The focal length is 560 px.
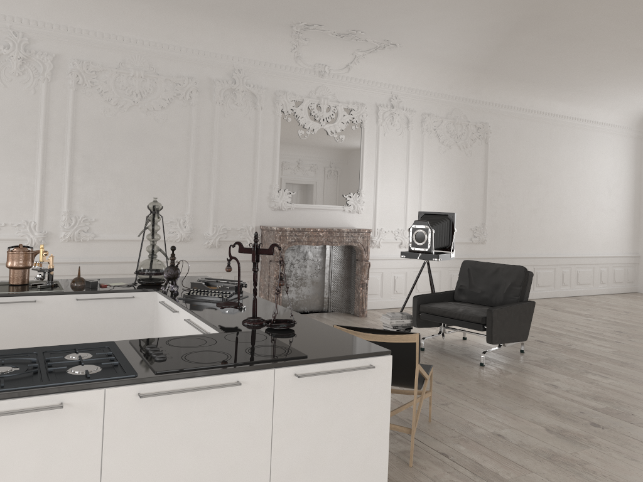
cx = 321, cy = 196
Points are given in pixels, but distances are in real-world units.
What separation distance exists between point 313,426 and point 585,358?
15.8 ft

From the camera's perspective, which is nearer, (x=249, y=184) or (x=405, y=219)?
(x=249, y=184)

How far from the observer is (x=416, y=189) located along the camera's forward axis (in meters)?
8.86

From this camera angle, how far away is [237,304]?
9.94 feet

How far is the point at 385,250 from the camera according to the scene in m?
8.56

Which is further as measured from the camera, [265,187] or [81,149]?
[265,187]

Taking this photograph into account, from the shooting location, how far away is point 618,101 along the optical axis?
35.2 ft

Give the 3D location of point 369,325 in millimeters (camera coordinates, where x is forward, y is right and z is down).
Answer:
(7280, 630, 1690)

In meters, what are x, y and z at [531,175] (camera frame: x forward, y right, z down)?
(10.17, 3.85, -0.39)

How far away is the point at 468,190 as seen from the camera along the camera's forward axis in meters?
9.42

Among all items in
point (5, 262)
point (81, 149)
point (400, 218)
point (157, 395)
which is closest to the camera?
point (157, 395)

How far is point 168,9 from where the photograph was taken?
21.6ft

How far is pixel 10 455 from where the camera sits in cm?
175

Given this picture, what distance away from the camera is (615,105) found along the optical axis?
1093cm

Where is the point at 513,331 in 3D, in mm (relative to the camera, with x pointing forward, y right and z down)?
(5746, 1986, 1399)

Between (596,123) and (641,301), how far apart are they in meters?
3.53

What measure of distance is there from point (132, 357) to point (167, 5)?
5276 mm

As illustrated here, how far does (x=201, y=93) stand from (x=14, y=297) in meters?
4.11

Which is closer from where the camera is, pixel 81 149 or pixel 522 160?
pixel 81 149

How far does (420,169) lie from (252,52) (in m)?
3.27

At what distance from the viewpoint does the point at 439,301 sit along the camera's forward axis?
6.38m

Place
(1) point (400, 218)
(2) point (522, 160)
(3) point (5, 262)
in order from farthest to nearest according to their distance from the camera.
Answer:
1. (2) point (522, 160)
2. (1) point (400, 218)
3. (3) point (5, 262)

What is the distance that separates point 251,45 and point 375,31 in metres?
1.64
